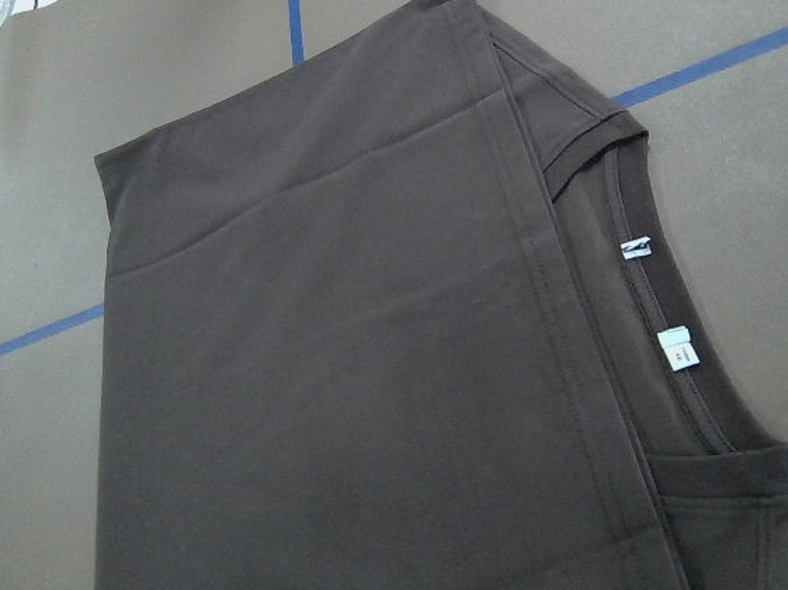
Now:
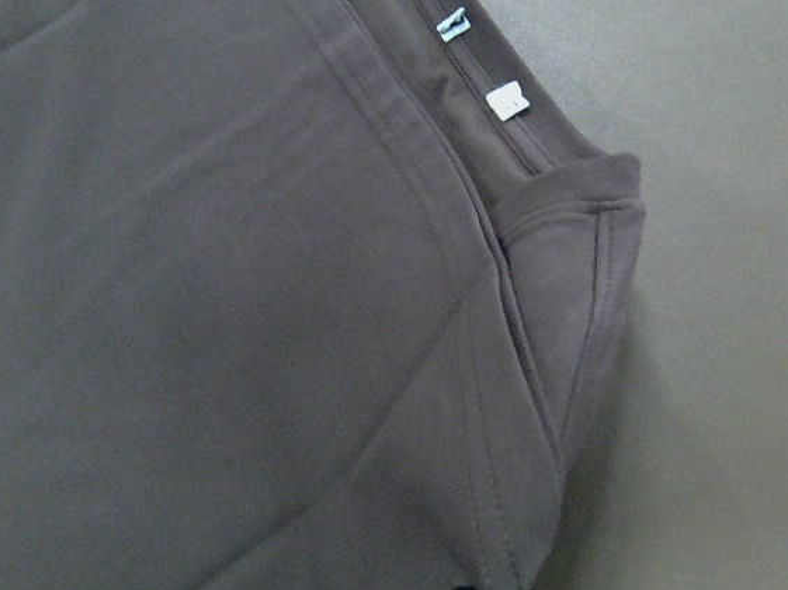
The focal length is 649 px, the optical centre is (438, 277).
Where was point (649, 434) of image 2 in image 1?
out of view
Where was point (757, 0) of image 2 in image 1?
out of view
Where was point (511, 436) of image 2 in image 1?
out of view
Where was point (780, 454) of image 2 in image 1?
out of view
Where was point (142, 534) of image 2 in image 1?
out of view
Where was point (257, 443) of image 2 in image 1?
out of view
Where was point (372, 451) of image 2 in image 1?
out of view
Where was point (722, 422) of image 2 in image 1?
out of view
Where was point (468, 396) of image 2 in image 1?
out of view
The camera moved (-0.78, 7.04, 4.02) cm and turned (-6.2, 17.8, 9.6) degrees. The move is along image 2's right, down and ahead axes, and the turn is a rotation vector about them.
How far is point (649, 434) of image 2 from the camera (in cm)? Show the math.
Same point in image 1: out of view, so can't triangulate
Depth ≈ 23.4 cm
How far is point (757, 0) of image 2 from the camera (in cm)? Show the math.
Same point in image 1: out of view, so can't triangulate
Depth ≈ 26.4 cm
